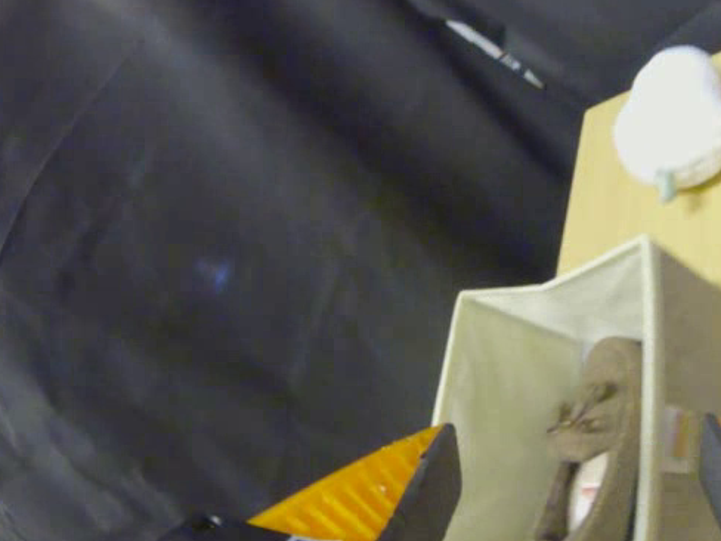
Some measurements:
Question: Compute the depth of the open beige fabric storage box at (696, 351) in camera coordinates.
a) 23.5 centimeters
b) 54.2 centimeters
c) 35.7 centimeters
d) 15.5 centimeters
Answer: a

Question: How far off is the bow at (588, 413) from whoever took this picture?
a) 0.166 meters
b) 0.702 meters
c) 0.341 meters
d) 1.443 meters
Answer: c

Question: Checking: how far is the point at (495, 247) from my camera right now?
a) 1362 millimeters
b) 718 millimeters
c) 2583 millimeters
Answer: b

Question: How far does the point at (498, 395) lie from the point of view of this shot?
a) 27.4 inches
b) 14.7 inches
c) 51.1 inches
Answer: b

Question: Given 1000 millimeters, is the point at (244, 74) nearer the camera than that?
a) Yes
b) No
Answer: a

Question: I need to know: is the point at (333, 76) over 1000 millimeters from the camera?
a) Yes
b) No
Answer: b

